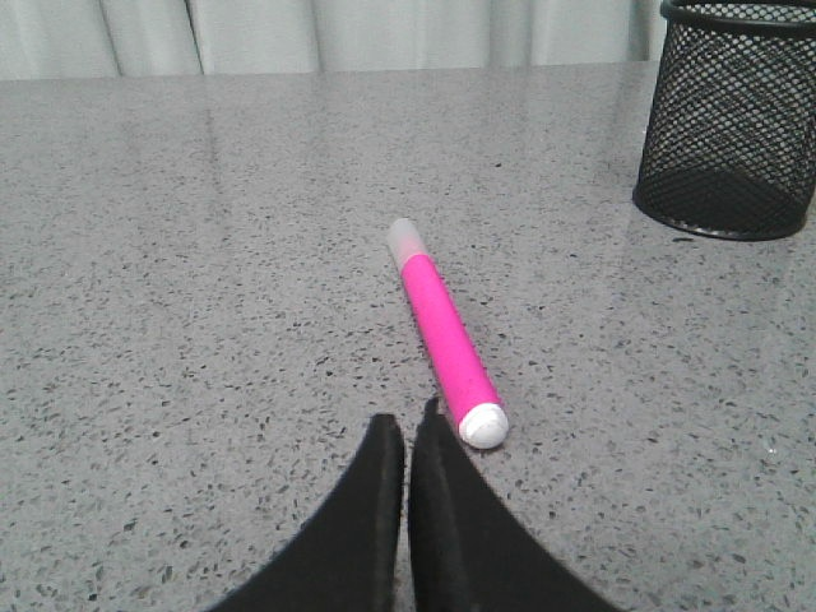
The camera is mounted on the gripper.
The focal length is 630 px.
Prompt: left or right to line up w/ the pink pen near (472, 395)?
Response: Right.

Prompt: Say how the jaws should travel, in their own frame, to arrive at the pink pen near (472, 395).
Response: Right: 20 mm, then down: 26 mm, then forward: 66 mm.

